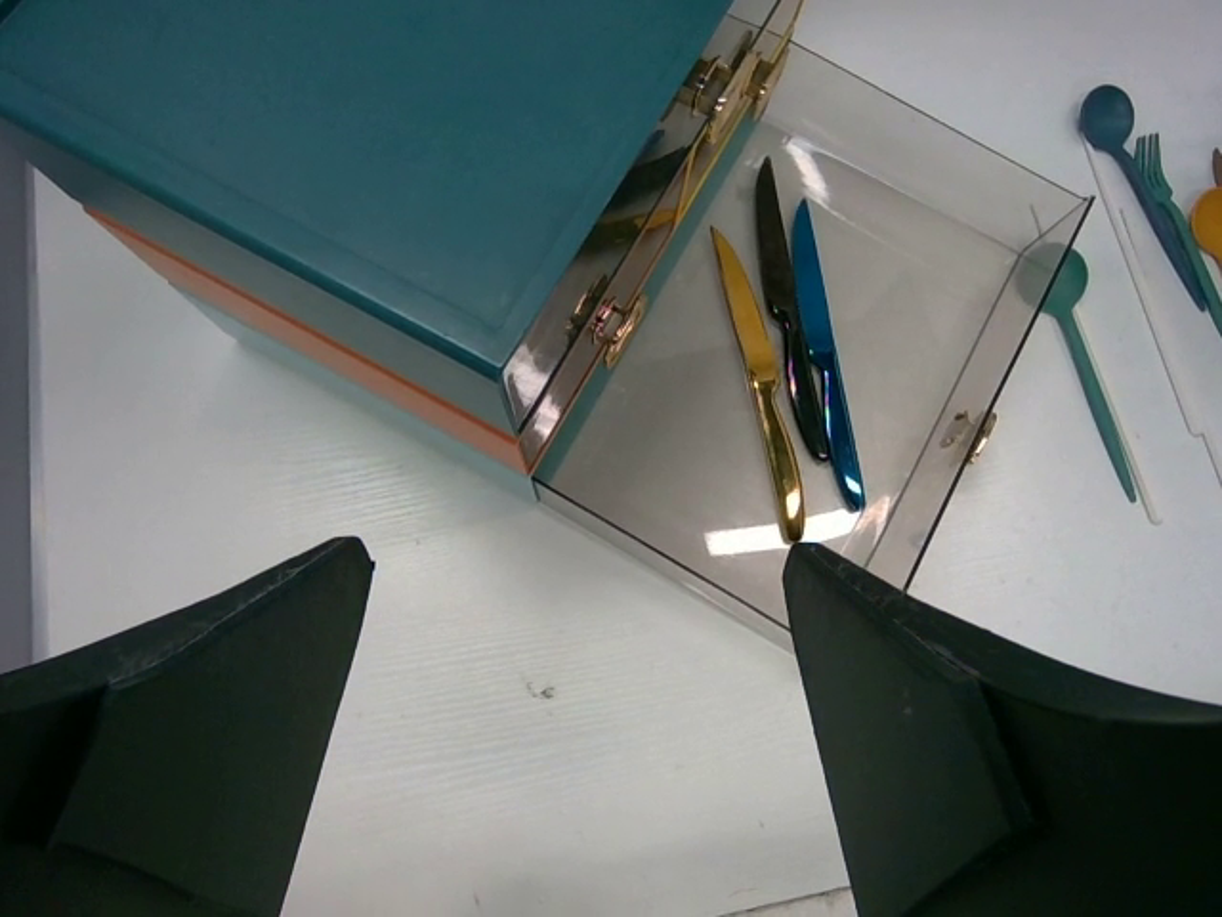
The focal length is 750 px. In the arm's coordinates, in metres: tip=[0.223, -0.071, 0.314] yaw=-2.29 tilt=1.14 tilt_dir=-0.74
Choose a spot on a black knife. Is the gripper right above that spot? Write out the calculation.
Black knife: pixel (770, 224)
Going straight down, the gripper lands at: (574, 627)
Offset right in the image ≈ 0.128 m
Offset up in the image ≈ 0.267 m
Image right, in the arm's axes = (cos(yaw), sin(yaw)) = (cos(-2.29), sin(-2.29)) = (-0.659, -0.752)
Image up, in the arm's axes = (-sin(yaw), cos(yaw)) = (0.752, -0.659)
Move = offset right * image right + offset up * image up = 0.128 * (-0.659, -0.752) + 0.267 * (0.752, -0.659) = (0.116, -0.272) m
New position = tip + move = (0.223, -0.071) + (0.116, -0.272) = (0.339, -0.343) m
Distance to move = sqrt(0.116^2 + (-0.272)^2) = 0.296 m
Lined up (within 0.02 m)? 0.296 >= 0.02, so no
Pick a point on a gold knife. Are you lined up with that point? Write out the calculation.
Gold knife: pixel (760, 363)
Going straight down, the gripper lands at: (574, 627)
Offset right in the image ≈ 0.117 m
Offset up in the image ≈ 0.166 m
Image right, in the arm's axes = (cos(yaw), sin(yaw)) = (cos(-2.29), sin(-2.29)) = (-0.659, -0.752)
Image up, in the arm's axes = (-sin(yaw), cos(yaw)) = (0.752, -0.659)
Move = offset right * image right + offset up * image up = 0.117 * (-0.659, -0.752) + 0.166 * (0.752, -0.659) = (0.048, -0.197) m
New position = tip + move = (0.223, -0.071) + (0.048, -0.197) = (0.271, -0.268) m
Distance to move = sqrt(0.048^2 + (-0.197)^2) = 0.203 m
Lined up (within 0.02 m)? 0.203 >= 0.02, so no
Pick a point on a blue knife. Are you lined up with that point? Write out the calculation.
Blue knife: pixel (808, 272)
Going straight down, the gripper lands at: (574, 627)
Offset right in the image ≈ 0.151 m
Offset up in the image ≈ 0.232 m
Image right, in the arm's axes = (cos(yaw), sin(yaw)) = (cos(-2.29), sin(-2.29)) = (-0.659, -0.752)
Image up, in the arm's axes = (-sin(yaw), cos(yaw)) = (0.752, -0.659)
Move = offset right * image right + offset up * image up = 0.151 * (-0.659, -0.752) + 0.232 * (0.752, -0.659) = (0.075, -0.266) m
New position = tip + move = (0.223, -0.071) + (0.075, -0.266) = (0.298, -0.337) m
Distance to move = sqrt(0.075^2 + (-0.266)^2) = 0.276 m
Lined up (within 0.02 m)? 0.276 >= 0.02, so no
